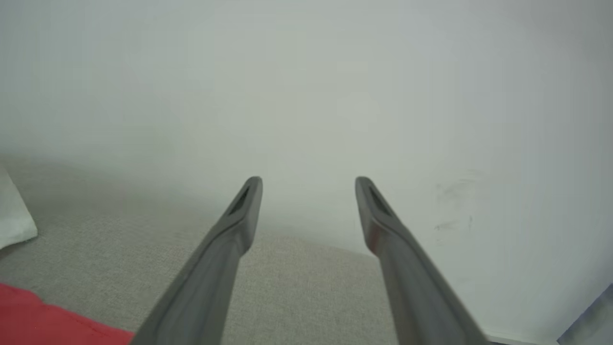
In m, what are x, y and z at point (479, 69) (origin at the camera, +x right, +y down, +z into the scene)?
(0.320, -0.183, 0.422)

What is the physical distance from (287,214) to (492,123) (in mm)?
472

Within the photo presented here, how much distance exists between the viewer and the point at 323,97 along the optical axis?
0.469 meters

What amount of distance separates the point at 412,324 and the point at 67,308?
1.016 ft

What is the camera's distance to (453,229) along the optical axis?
0.539 meters

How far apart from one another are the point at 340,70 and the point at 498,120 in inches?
12.77

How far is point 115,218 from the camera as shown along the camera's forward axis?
0.341m

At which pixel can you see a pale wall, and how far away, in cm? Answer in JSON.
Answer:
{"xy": [306, 96], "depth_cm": 47.1}

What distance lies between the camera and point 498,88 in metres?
0.429

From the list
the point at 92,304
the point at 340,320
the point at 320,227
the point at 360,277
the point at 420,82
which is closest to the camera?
the point at 92,304

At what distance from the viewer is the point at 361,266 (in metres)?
0.391

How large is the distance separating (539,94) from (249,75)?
0.558 m

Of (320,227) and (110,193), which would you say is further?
(320,227)

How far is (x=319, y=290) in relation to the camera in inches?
12.39

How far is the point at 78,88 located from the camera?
0.517m

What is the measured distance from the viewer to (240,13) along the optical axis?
0.433 meters

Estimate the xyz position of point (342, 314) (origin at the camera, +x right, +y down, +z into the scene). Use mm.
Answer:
(46, 182, 290)
